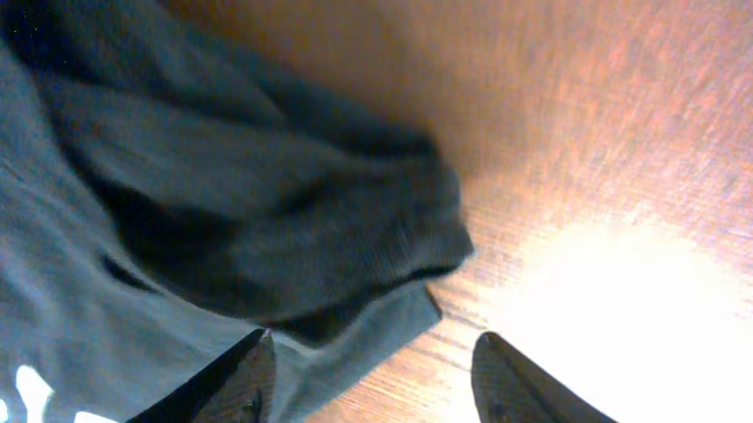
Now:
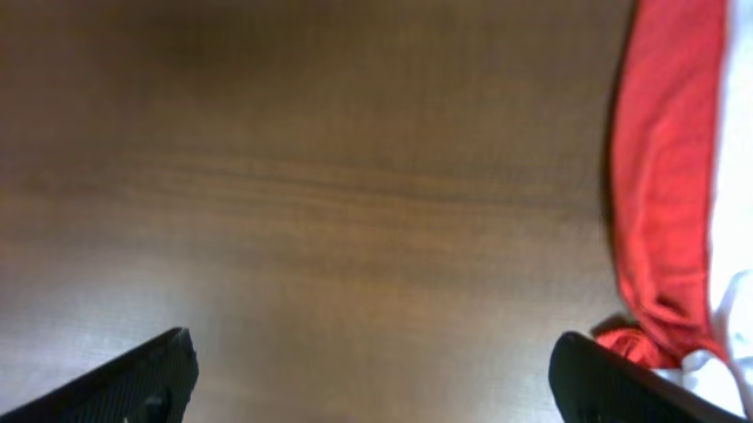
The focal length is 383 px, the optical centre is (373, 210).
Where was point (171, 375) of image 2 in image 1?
on the gripper
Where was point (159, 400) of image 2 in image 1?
on the gripper
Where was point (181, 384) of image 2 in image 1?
on the gripper
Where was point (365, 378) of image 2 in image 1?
out of view
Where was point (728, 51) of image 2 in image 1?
out of view
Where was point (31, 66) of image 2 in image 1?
out of view
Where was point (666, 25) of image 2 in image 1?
out of view
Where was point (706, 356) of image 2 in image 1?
out of view
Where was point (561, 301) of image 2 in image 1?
out of view
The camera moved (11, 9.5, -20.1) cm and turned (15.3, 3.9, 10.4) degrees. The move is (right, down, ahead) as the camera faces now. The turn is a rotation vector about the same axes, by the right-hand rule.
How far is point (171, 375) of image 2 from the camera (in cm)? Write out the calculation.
Match in image 1: it moves with the camera, so can't triangulate
Depth by eye ≈ 8.4 cm
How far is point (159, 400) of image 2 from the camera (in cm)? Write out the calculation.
Match in image 1: it moves with the camera, so can't triangulate
Depth by eye ≈ 8.1 cm
